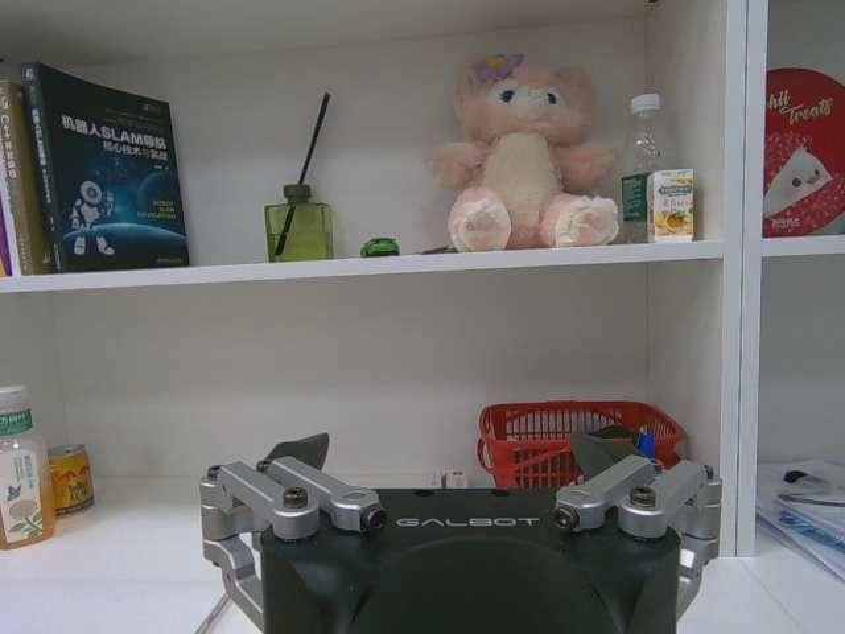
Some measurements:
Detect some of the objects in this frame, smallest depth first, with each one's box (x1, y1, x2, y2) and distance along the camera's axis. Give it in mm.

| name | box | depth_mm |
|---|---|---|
| small juice carton | [647, 169, 694, 243] | 570 |
| clear plastic bottle | [617, 94, 675, 243] | 618 |
| red plastic basket | [478, 402, 687, 489] | 629 |
| brown book | [0, 81, 55, 275] | 646 |
| pink plush toy | [429, 55, 619, 251] | 652 |
| clear plastic bottle | [0, 386, 55, 549] | 663 |
| red snack package | [763, 69, 845, 238] | 667 |
| dark blue book | [22, 63, 189, 272] | 706 |
| yellow can | [48, 444, 94, 515] | 744 |
| green bottle cap | [283, 184, 312, 201] | 764 |
| green glass bottle | [265, 184, 334, 262] | 776 |

